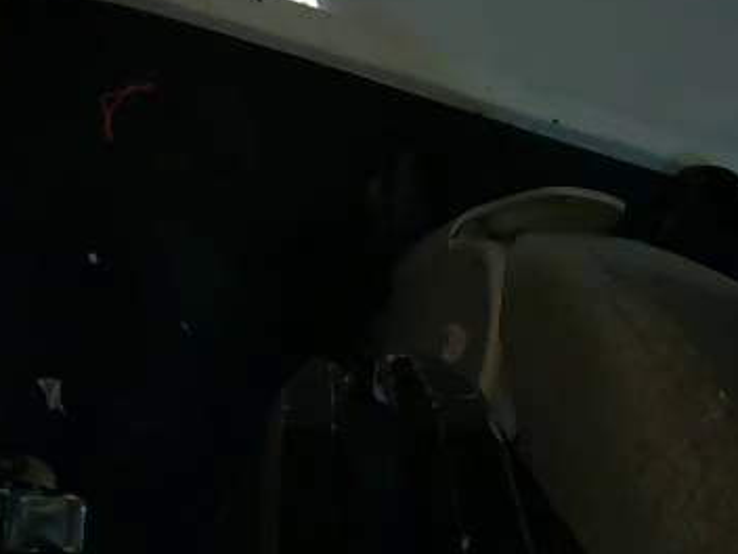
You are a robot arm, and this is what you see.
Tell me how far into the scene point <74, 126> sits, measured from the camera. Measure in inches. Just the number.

23.6

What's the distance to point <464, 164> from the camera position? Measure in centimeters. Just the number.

65.7

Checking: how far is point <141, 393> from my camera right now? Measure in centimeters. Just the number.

63.6

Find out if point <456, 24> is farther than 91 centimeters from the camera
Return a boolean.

False

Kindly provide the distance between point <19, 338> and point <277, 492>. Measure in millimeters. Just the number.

588

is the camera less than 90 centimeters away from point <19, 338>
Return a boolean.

True

